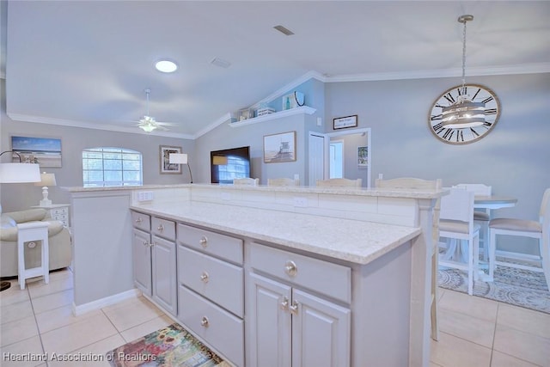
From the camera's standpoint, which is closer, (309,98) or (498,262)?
(498,262)

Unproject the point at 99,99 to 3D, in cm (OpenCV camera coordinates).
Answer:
(-327, -157, 483)

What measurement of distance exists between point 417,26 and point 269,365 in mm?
3296

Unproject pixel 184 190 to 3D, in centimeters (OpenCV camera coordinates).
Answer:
(-93, 7, 266)

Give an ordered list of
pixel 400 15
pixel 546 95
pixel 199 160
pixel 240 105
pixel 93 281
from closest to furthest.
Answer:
pixel 93 281, pixel 400 15, pixel 546 95, pixel 240 105, pixel 199 160

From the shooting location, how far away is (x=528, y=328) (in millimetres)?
1857

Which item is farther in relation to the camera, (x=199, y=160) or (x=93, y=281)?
(x=199, y=160)

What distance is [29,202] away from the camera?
510 cm

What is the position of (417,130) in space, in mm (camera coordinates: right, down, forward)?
(2227, -834, 4070)

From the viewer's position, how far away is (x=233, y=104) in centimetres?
571

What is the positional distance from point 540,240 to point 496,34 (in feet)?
7.12

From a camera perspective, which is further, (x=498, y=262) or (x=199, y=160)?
(x=199, y=160)

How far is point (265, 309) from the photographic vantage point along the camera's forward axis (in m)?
1.18

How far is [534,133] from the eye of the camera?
3.35m

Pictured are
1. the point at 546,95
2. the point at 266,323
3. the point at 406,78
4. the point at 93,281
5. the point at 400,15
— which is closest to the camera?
the point at 266,323

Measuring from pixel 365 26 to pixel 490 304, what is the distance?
296 cm

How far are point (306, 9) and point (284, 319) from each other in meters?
2.86

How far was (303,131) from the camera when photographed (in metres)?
4.60

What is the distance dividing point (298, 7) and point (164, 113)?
4178mm

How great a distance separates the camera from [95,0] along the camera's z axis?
2.70 meters

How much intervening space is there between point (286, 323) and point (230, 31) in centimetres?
352

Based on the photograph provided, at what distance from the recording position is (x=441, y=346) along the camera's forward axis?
1683 millimetres

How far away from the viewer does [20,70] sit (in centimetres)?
380
